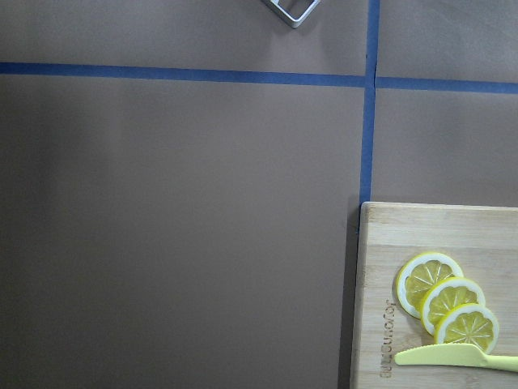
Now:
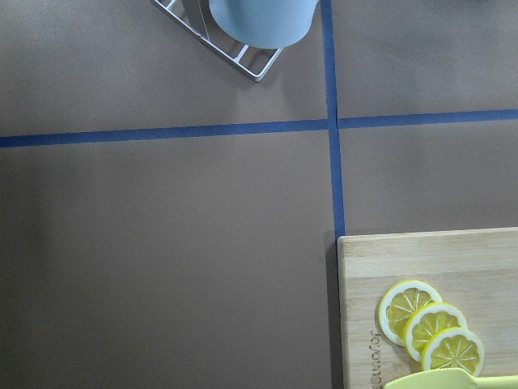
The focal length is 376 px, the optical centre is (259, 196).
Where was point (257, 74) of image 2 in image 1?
[296, 19]
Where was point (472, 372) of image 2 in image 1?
[484, 349]
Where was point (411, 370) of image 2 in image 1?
[423, 342]
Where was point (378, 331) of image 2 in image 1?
[394, 301]
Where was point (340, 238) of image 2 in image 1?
[365, 203]
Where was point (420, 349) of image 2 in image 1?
[435, 322]
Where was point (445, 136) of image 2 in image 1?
[486, 107]
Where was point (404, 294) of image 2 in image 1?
[425, 266]
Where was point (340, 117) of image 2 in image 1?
[378, 75]
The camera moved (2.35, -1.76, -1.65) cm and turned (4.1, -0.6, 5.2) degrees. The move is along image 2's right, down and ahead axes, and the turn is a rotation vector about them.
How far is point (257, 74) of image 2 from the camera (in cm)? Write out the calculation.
Match in image 1: (296, 19)
Lens distortion: small
With the camera's turn undone = (296, 19) rotated by (-4.1, 0.6, -5.2) degrees = (284, 48)
Parallax in x = 284 - 257 = 27 px
Pixels from centre = 284 - 259 = 25 px
Depth = (focal length × move right - pixels from centre × move ahead) / parallax = (376 × 2.35 - 25 × (-1.65)) / 27 = (883.6 - (-41.25)) / 27 = 924.85 / 27 = 34.3 cm
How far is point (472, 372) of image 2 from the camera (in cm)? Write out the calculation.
Match in image 1: (484, 349)
Lens distortion: small
With the camera's turn undone = (484, 349) rotated by (-4.1, 0.6, -5.2) degrees = (511, 360)
Parallax in x = 511 - 472 = 39 px
Pixels from centre = 511 - 259 = 252 px
Depth = (focal length × move right - pixels from centre × move ahead) / parallax = (376 × 2.35 - 252 × (-1.65)) / 39 = (883.6 - (-415.8)) / 39 = 1299.4 / 39 = 33.3 cm
